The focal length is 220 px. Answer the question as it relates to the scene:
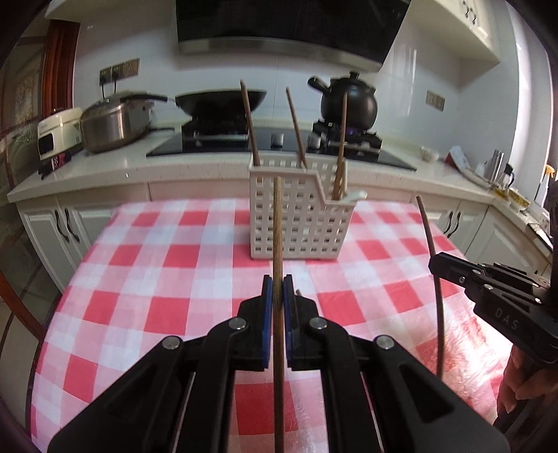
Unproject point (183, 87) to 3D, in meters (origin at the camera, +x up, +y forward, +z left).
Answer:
(0.649, 0.762, 0.432)

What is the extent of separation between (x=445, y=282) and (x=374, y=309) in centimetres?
18.5

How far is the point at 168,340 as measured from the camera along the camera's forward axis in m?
0.06

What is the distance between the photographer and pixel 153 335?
7.90 inches

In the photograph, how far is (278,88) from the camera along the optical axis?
836mm

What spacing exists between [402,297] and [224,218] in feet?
1.16

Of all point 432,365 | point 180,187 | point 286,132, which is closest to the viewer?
point 432,365

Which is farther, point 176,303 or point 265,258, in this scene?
point 265,258

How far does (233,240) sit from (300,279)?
0.449ft

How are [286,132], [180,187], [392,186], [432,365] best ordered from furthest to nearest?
[286,132], [392,186], [180,187], [432,365]

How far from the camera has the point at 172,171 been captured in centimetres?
41.8

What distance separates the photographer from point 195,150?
486 mm

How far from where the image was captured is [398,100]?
894 millimetres

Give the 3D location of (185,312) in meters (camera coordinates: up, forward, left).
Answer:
(-0.104, 0.237, 0.116)

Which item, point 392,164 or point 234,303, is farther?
point 392,164

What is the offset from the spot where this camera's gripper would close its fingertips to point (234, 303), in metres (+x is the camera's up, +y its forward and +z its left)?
(-0.059, 0.129, 0.055)

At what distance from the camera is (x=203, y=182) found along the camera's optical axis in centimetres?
45.4

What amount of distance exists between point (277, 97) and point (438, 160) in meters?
0.98

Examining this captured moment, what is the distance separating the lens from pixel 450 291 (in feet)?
0.93

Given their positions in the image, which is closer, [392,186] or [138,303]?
[138,303]

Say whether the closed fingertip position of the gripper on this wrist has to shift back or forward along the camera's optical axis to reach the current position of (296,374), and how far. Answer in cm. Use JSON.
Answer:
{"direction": "forward", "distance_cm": 5.6}

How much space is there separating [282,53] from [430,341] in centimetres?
110.1

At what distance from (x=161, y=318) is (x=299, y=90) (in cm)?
101.5

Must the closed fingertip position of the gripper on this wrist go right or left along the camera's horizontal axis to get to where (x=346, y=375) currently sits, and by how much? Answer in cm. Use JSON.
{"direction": "right", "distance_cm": 2.1}

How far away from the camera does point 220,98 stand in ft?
1.66

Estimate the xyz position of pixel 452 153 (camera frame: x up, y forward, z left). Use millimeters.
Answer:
(438, 881, -1006)

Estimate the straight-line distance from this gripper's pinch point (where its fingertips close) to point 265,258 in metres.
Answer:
0.20
